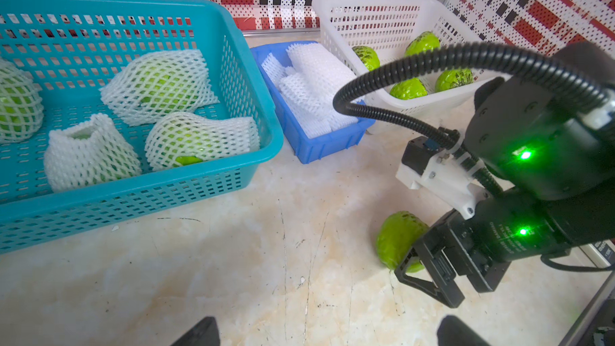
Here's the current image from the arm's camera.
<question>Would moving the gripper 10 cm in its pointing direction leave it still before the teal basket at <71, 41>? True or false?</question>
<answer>true</answer>
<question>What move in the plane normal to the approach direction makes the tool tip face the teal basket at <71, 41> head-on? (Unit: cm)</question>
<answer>Roughly 31.0 cm to the left and 12.4 cm up.</answer>
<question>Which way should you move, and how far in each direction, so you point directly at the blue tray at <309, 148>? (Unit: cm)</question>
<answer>Shift 2.6 cm to the left and 0.2 cm up.</answer>
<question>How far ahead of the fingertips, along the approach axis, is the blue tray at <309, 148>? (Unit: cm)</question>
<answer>I'd say 26.3 cm.</answer>
